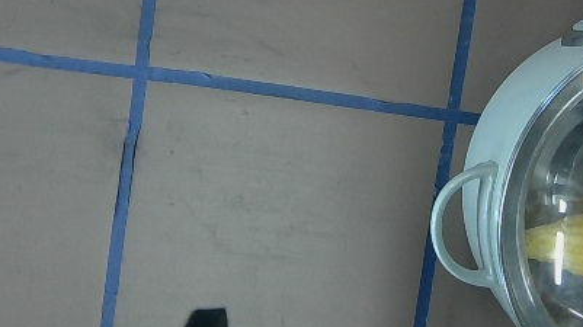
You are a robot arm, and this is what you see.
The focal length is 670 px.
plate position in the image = Plate not visible
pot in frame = YES
